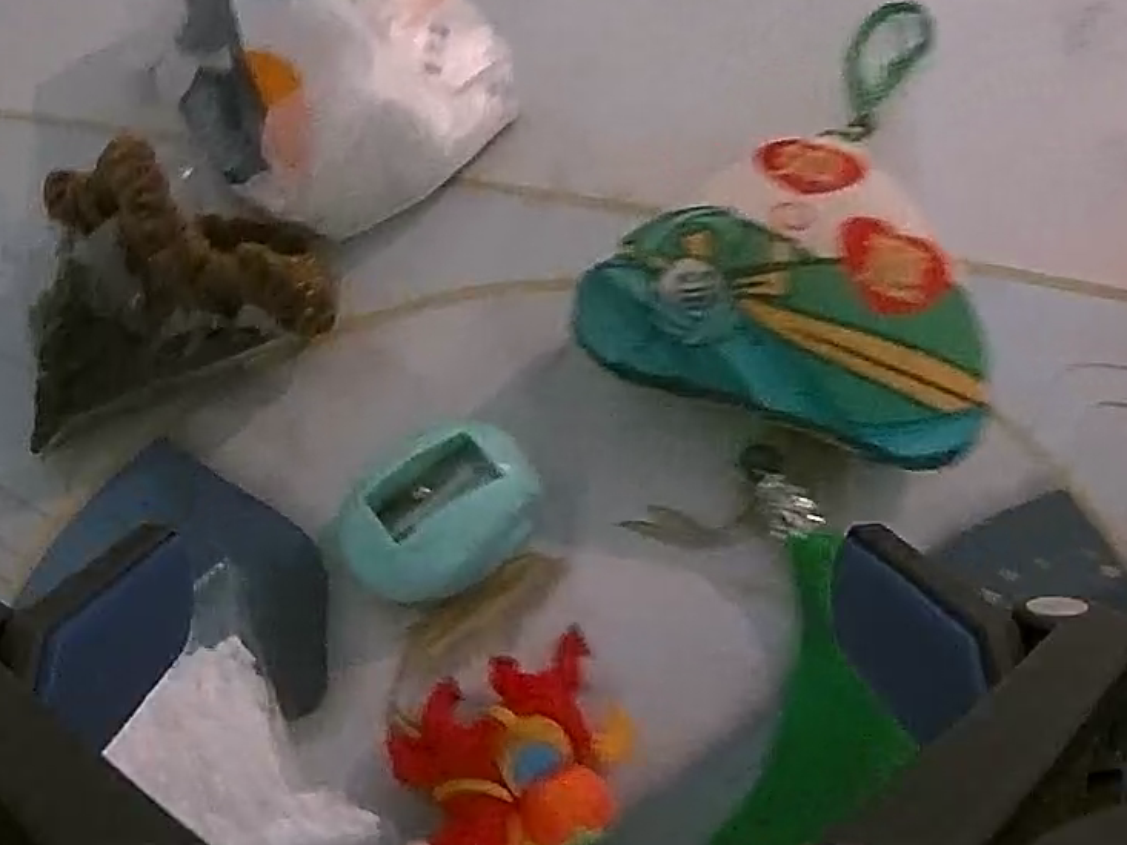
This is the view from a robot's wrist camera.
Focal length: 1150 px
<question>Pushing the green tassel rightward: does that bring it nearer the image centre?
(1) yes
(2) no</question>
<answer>2</answer>
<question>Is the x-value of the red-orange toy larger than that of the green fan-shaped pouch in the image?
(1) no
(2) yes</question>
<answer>1</answer>
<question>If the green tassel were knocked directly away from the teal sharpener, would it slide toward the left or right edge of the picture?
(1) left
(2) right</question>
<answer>2</answer>
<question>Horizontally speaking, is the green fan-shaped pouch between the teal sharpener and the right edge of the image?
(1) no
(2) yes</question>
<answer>2</answer>
